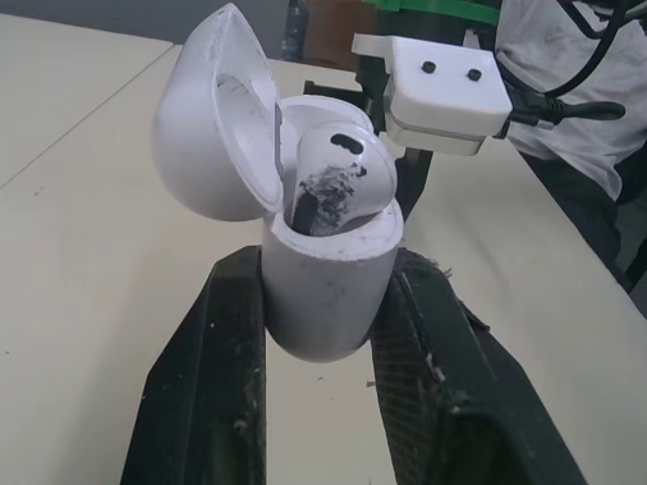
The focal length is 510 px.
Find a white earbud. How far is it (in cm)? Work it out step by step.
Position in the image: (347, 173)
Opposite edges: (343, 123), (343, 225)
Apparent size = 225 - 123 = 102 px
Real size ≈ 1.5 cm
Depth = focal length × real size / apparent size = 510 × 1.5 / 102 = 7.5 cm
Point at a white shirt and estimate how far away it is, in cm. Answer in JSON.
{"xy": [544, 47], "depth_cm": 95.7}
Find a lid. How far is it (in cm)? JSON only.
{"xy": [225, 175], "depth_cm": 6.1}
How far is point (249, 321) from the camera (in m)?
0.067
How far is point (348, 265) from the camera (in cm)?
6.7
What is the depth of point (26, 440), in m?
0.179
